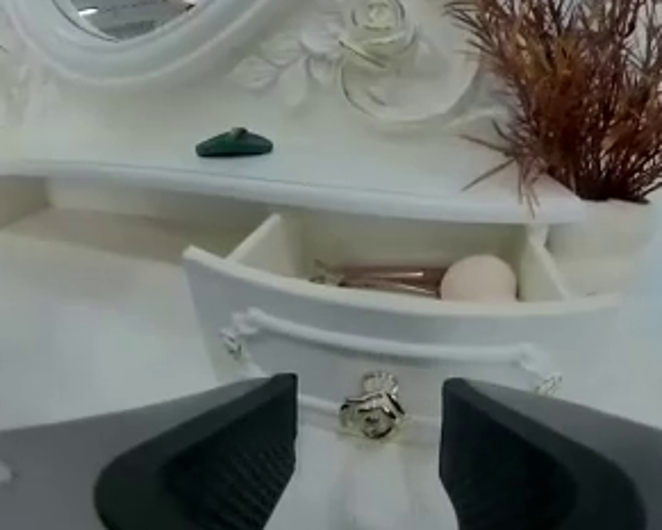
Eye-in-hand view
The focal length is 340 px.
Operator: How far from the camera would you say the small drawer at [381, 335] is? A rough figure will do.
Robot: 11 centimeters or so.
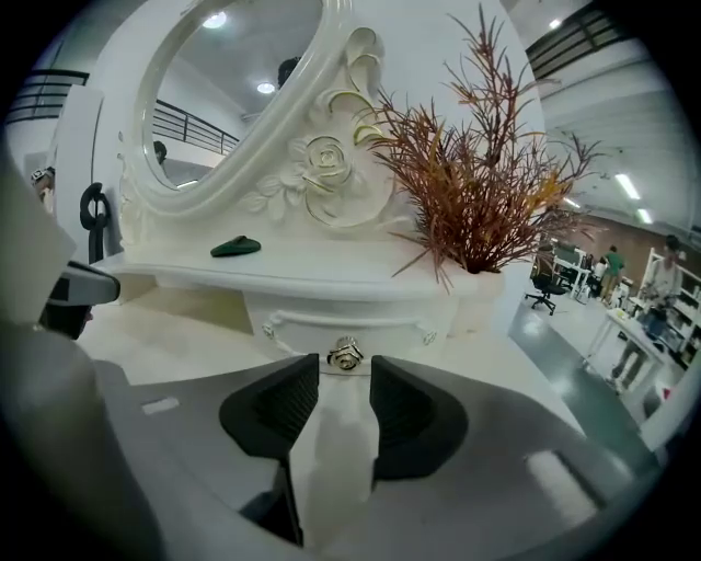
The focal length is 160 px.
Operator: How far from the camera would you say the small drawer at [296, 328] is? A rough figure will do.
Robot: 12 centimeters or so.
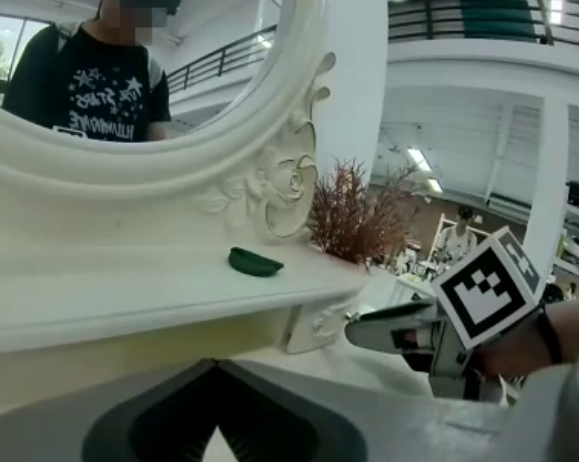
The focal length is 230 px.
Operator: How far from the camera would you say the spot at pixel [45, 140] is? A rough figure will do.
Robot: 10 centimeters or so.
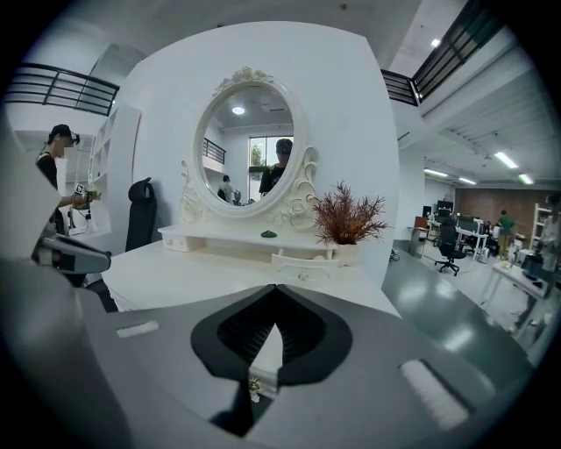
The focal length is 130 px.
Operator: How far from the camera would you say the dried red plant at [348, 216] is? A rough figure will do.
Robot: 37 centimeters or so.
